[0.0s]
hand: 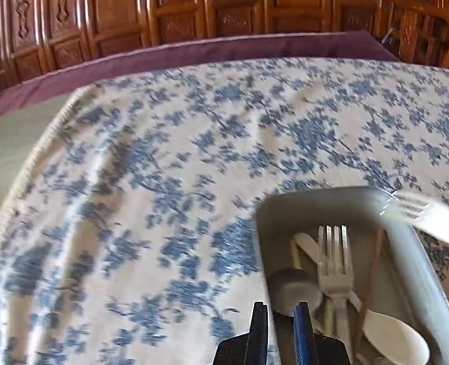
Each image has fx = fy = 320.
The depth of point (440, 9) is 66 centimeters.
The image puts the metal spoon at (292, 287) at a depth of 24 centimeters.
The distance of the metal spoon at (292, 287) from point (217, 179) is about 16 centimeters.
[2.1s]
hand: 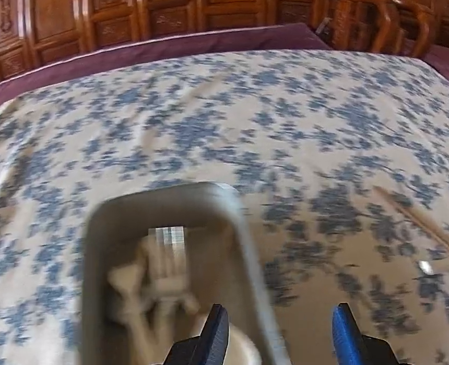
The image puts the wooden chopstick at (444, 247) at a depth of 25 centimeters.
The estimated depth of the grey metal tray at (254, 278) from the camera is 20 centimeters.
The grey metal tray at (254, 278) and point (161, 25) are 118 centimeters apart.
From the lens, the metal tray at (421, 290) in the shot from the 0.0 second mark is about 20 centimeters away.
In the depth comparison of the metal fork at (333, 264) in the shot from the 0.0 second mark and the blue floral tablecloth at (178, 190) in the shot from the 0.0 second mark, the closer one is the metal fork.
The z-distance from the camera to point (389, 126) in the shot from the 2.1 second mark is 41 centimeters.
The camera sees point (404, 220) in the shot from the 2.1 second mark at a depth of 28 centimeters.
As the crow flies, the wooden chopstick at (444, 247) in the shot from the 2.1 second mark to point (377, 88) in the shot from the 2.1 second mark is 35 centimeters.
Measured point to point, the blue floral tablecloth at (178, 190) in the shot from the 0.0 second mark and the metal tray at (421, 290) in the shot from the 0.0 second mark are 26 centimeters apart.
